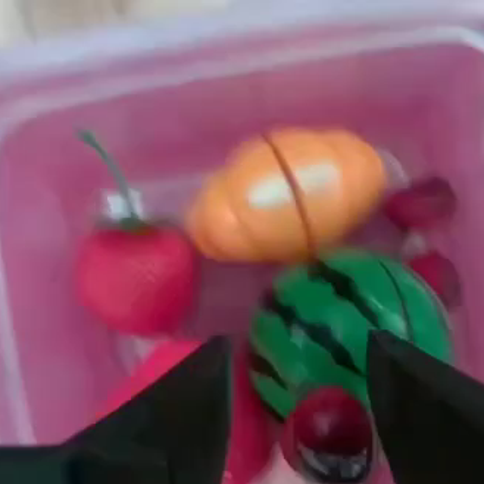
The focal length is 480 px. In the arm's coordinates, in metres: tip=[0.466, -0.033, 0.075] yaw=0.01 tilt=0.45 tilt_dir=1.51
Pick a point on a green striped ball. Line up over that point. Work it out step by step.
Green striped ball: at (344, 318)
Going straight down, the gripper lands at: (289, 347)
Offset right in the picture ≈ 0.014 m
Offset up in the picture ≈ 0.008 m
Picture right, in the arm's axes = (cos(yaw), sin(yaw)) = (cos(0.01), sin(0.01)) = (1.000, 0.010)
Picture up, in the arm's axes = (-sin(yaw), cos(yaw)) = (-0.010, 1.000)
Move = offset right × picture right + offset up × picture up = 0.014 × (1.000, 0.010) + 0.008 × (-0.010, 1.000) = (0.014, 0.008) m
New position = tip + move = (0.466, -0.033) + (0.014, 0.008) = (0.480, -0.025) m
Length of the move = √(0.014² + 0.008²) = 0.016 m
Lined up before moving (within 0.02 m)? 0.016 < 0.02, so yes
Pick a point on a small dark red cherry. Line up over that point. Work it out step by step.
Small dark red cherry: at (334, 427)
Going straight down, the gripper lands at: (289, 347)
Offset right in the picture ≈ 0.010 m
Offset up in the picture ≈ -0.019 m
Picture right, in the arm's axes = (cos(yaw), sin(yaw)) = (cos(0.01), sin(0.01)) = (1.000, 0.010)
Picture up, in the arm's axes = (-sin(yaw), cos(yaw)) = (-0.010, 1.000)
Move = offset right × picture right + offset up × picture up = 0.010 × (1.000, 0.010) + (-0.019) × (-0.010, 1.000) = (0.010, -0.019) m
New position = tip + move = (0.466, -0.033) + (0.010, -0.019) = (0.476, -0.052) m
Length of the move = √(0.010² + (-0.019)²) = 0.021 m
Lined up before moving (within 0.02 m)? 0.021 ≥ 0.02, so no
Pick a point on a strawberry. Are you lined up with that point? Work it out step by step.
Strawberry: at (136, 275)
Going straight down, the gripper lands at: (289, 347)
Offset right in the picture ≈ -0.046 m
Offset up in the picture ≈ 0.021 m
Picture right, in the arm's axes = (cos(yaw), sin(yaw)) = (cos(0.01), sin(0.01)) = (1.000, 0.010)
Picture up, in the arm's axes = (-sin(yaw), cos(yaw)) = (-0.010, 1.000)
Move = offset right × picture right + offset up × picture up = -0.046 × (1.000, 0.010) + 0.021 × (-0.010, 1.000) = (-0.046, 0.021) m
New position = tip + move = (0.466, -0.033) + (-0.046, 0.021) = (0.420, -0.012) m
Length of the move = √((-0.046)² + 0.021²) = 0.051 m
Lined up (within 0.02 m)? 0.051 ≥ 0.02, so no
